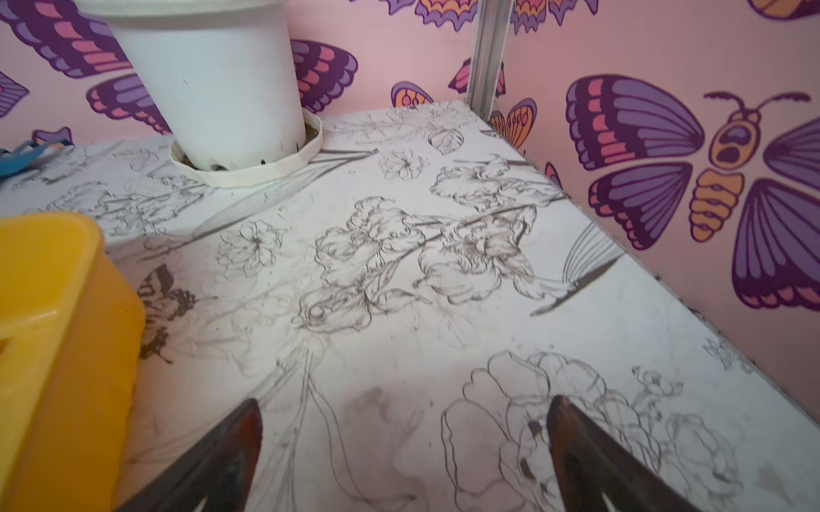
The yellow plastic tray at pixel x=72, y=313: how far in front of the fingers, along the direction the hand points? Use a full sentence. In the gripper's forward direction, the gap from the tips to the yellow plastic tray at pixel x=72, y=313 measures 3.2 cm.
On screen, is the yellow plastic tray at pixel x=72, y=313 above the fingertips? Yes.
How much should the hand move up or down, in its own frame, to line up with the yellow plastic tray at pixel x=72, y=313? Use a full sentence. The end-effector-frame vertical offset from the gripper line to the yellow plastic tray at pixel x=72, y=313 comes out to 1.3 cm up.
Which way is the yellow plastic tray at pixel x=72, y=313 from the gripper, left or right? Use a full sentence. Relative to my fingers, the yellow plastic tray at pixel x=72, y=313 is on my left.
